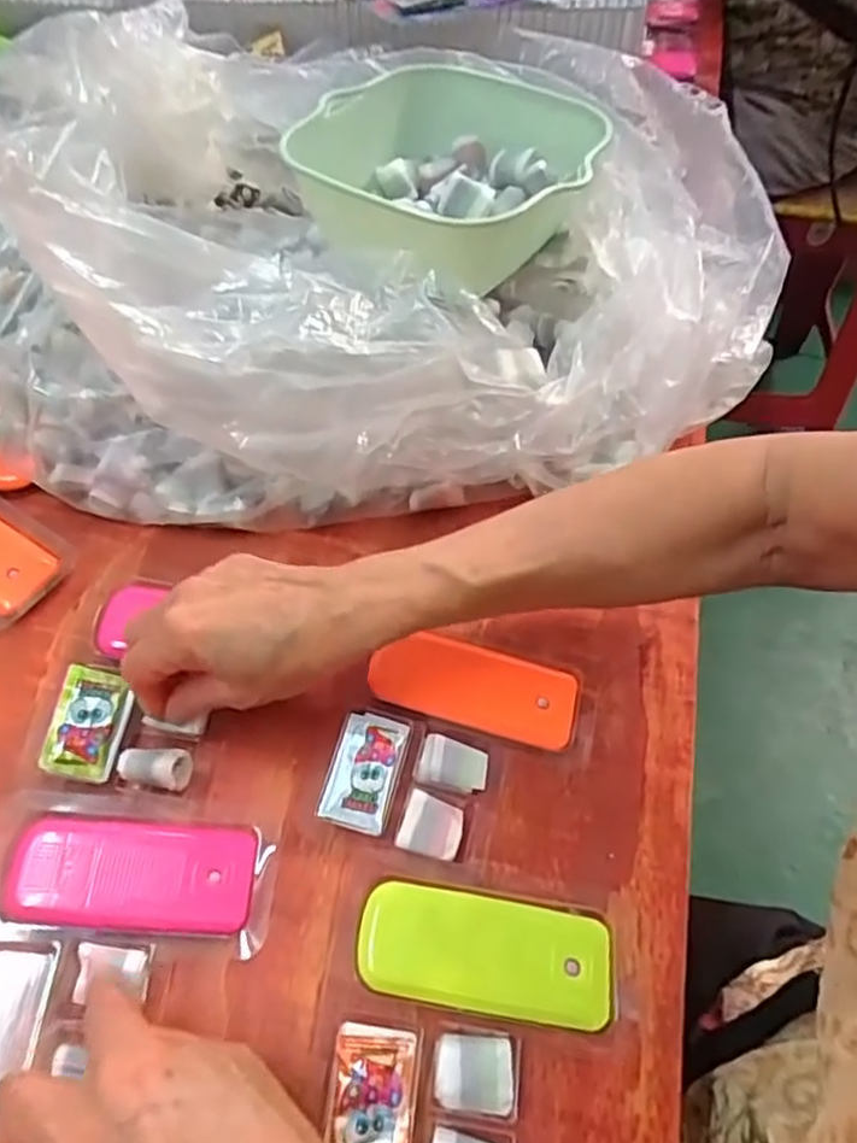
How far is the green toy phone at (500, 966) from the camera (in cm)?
33.0
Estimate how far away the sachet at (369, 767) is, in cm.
37.0
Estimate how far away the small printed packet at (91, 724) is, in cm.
37.0
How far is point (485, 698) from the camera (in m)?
0.389
